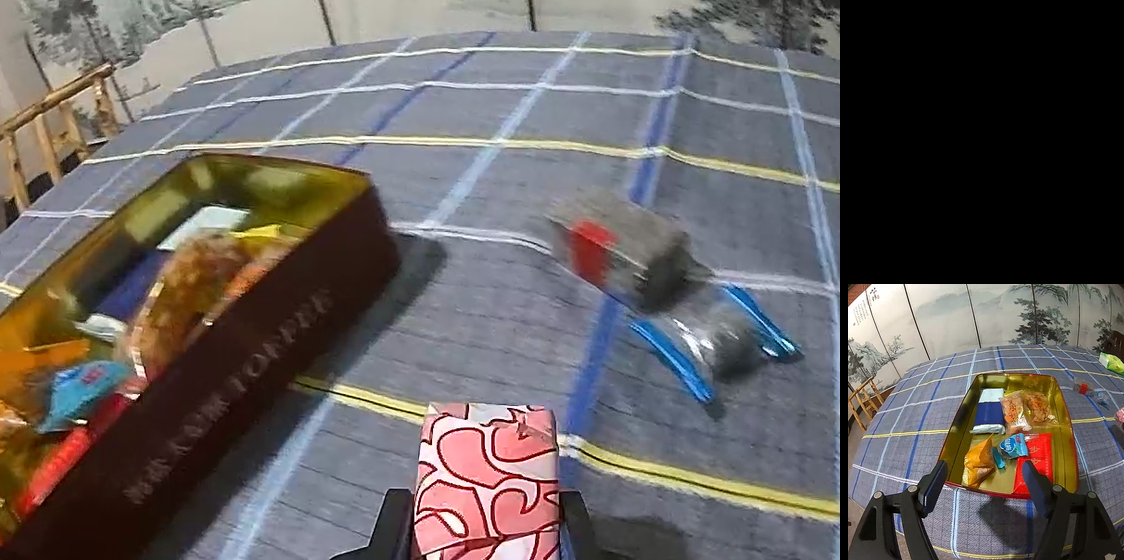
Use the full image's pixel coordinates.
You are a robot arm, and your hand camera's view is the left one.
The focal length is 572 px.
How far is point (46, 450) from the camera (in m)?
0.23
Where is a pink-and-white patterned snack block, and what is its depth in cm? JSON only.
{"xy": [486, 498], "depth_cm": 11.1}
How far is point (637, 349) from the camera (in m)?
0.22
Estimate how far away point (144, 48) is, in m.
1.40
